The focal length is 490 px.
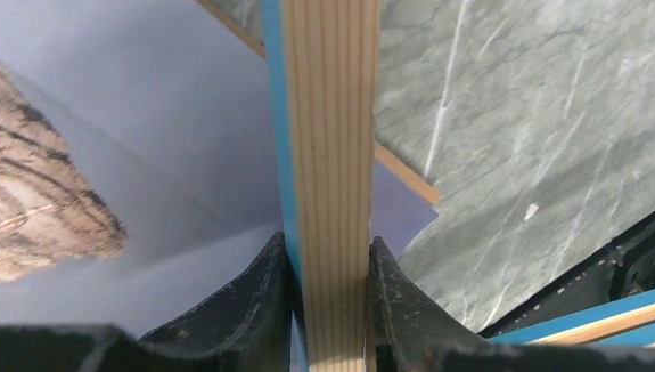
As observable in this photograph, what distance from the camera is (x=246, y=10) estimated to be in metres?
0.130

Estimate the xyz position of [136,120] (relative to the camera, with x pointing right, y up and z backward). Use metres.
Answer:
(-0.049, 0.017, -0.129)

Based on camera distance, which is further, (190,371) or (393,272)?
(393,272)

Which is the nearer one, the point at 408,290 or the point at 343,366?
the point at 408,290

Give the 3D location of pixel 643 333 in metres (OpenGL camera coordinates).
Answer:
(0.133, -0.062, -0.198)

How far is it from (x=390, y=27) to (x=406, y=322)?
0.102m

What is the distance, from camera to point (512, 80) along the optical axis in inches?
7.51

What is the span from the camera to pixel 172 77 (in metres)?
0.129

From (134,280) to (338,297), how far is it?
2.62 inches

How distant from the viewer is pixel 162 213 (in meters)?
0.144

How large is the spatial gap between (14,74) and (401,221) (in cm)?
13.2

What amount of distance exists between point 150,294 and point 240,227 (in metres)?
0.034

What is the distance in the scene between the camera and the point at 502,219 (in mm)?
235

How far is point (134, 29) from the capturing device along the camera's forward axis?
119 mm

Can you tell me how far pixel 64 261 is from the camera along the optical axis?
136 mm

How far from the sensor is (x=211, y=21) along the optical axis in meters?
0.126

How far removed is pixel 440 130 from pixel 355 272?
8.7cm

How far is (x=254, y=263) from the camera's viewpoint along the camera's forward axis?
0.117m

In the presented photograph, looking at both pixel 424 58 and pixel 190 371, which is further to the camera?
pixel 424 58

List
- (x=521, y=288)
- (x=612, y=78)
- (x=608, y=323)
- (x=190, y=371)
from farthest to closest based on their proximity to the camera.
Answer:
(x=521, y=288)
(x=612, y=78)
(x=608, y=323)
(x=190, y=371)

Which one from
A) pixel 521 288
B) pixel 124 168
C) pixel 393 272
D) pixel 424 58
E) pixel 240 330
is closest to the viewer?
pixel 240 330

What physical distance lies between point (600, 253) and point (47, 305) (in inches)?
12.30

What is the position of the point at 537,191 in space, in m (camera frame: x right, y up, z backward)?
(0.104, -0.003, -0.238)
